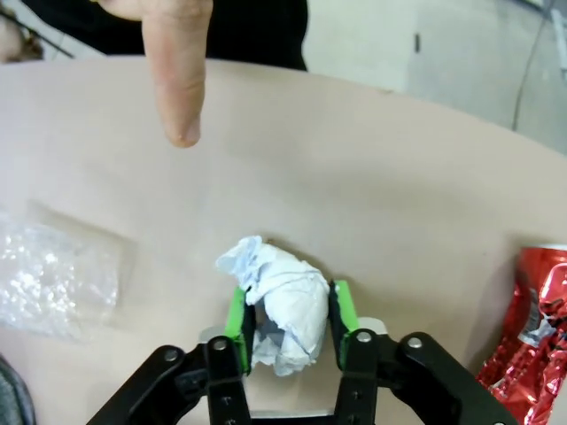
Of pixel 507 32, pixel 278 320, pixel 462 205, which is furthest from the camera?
pixel 507 32

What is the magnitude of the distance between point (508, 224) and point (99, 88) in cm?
27.5

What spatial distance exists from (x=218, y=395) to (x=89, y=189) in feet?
0.551

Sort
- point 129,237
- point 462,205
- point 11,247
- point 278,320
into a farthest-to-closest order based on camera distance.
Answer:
point 11,247 > point 129,237 > point 462,205 > point 278,320

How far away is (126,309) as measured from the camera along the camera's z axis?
7.09 inches

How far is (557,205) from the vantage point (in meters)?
0.141

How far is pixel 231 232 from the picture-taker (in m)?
0.171

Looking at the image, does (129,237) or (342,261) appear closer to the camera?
(342,261)

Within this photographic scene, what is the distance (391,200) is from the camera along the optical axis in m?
0.159

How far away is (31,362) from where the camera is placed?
19.5cm

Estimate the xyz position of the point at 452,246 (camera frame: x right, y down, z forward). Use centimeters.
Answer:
(8.9, 1.4, 15.3)

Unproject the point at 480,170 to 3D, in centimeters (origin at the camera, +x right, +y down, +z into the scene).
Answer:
(10.8, -2.7, 15.1)

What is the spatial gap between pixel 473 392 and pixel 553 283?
72mm

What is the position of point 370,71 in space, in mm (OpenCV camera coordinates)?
(311, -520, 1020)

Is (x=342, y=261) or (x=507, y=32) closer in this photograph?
(x=342, y=261)

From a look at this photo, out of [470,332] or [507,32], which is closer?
[470,332]

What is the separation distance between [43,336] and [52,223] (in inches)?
3.58

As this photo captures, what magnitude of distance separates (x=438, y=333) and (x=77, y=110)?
0.274m

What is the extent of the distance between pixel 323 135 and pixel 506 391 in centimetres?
16.3

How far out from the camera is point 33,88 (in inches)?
8.16

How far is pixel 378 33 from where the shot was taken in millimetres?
1016

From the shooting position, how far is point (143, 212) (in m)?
0.181

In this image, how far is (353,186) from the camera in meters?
0.162
